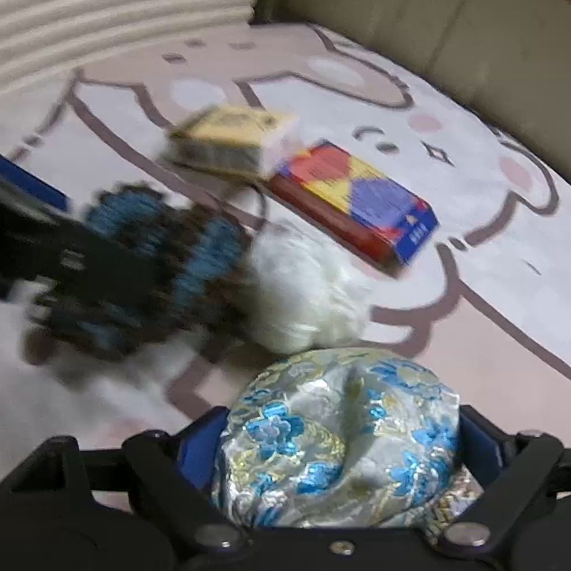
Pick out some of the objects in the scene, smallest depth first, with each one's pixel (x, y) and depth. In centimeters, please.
yellow small box: [239, 141]; 22.9 cm
red blue small box: [361, 205]; 25.6 cm

